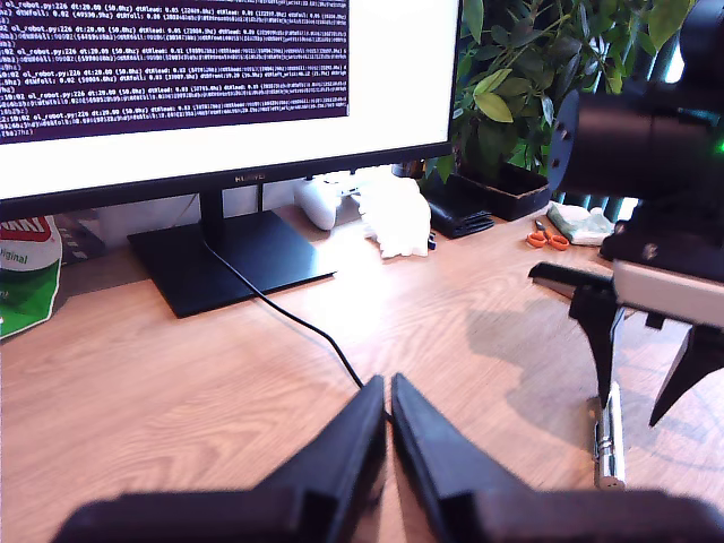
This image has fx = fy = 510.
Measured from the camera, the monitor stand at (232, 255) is 594 mm away.
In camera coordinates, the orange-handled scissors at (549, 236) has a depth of 721 mm.
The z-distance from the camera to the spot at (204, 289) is 529 mm.
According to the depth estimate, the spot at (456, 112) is 738 mm from the camera.
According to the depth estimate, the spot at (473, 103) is 718 mm from the camera.
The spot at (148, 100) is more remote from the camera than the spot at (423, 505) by 339 mm.
